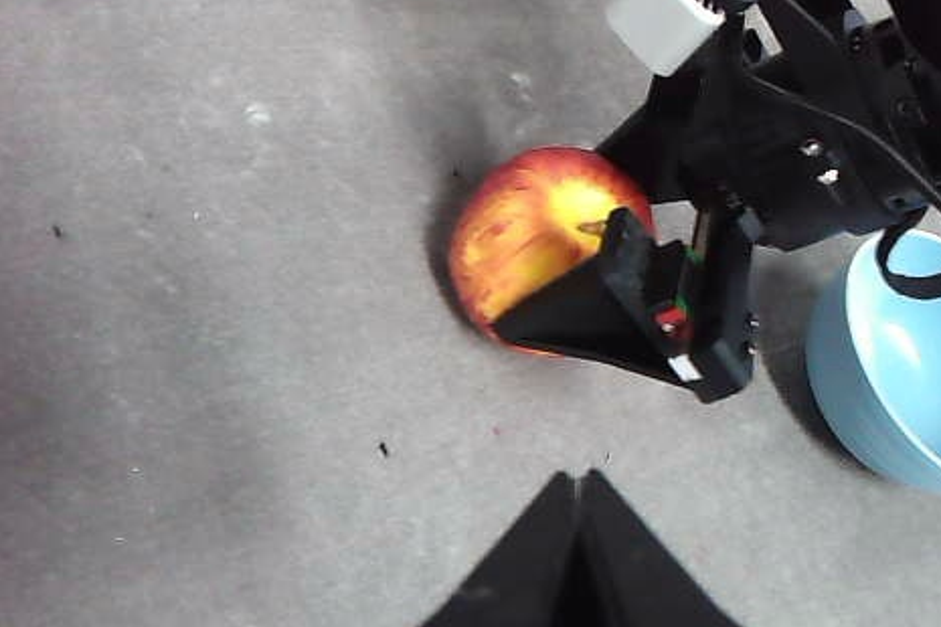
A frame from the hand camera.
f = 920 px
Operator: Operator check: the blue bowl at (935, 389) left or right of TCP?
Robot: Right
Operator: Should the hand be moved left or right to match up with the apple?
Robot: Left
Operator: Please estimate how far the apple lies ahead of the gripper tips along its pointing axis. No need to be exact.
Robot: 0.19 metres
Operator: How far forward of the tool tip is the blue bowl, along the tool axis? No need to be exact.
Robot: 0.29 metres
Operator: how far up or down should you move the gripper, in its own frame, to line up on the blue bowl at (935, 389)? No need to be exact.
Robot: 0.14 metres down
